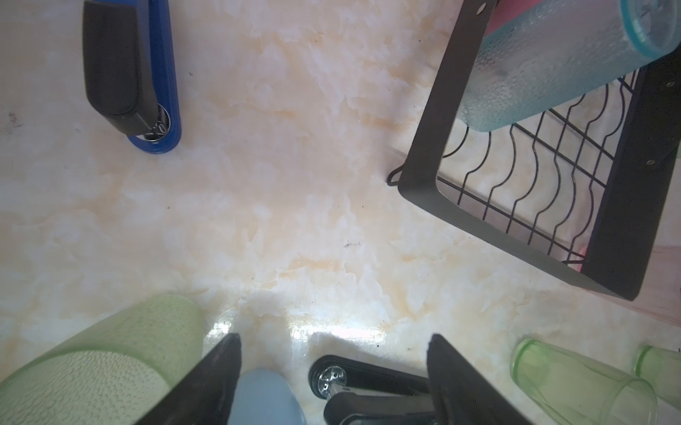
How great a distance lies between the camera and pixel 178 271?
196 mm

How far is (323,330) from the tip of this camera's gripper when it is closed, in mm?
149

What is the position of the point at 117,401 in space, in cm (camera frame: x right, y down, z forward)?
(-9.1, 7.6, 10.1)

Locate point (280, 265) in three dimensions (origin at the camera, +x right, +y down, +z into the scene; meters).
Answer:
(-0.047, 0.046, 0.218)

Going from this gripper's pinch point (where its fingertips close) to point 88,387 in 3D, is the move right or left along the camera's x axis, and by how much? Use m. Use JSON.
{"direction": "left", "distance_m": 0.099}

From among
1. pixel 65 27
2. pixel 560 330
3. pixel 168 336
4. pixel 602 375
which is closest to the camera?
pixel 168 336

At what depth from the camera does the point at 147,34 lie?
0.515 ft

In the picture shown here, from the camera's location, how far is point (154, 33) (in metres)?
0.180

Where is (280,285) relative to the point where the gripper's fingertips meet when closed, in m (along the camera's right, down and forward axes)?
(-0.046, 0.012, 0.125)

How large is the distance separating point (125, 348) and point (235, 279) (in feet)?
0.337

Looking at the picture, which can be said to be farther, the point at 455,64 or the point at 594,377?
the point at 594,377

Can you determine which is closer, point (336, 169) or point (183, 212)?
point (183, 212)

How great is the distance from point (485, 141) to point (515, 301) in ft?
0.625

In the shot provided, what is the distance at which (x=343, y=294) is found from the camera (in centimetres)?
23.6

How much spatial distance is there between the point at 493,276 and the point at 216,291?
30.5 centimetres

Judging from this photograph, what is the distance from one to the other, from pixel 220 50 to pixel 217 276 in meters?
0.178

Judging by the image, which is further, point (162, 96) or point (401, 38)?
point (401, 38)

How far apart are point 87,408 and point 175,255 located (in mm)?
110

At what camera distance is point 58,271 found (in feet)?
0.574

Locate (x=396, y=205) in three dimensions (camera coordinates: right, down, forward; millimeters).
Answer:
(67, -7, 248)

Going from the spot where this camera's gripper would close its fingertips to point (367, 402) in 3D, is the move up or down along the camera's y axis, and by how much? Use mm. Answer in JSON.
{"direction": "down", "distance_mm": 95}

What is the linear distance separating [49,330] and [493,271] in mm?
419

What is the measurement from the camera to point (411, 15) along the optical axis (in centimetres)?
24.7

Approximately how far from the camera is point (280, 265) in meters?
0.219

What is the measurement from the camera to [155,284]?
0.631 ft

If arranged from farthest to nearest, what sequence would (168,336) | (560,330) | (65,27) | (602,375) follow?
(560,330) > (602,375) > (65,27) > (168,336)

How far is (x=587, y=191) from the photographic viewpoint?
0.295 meters
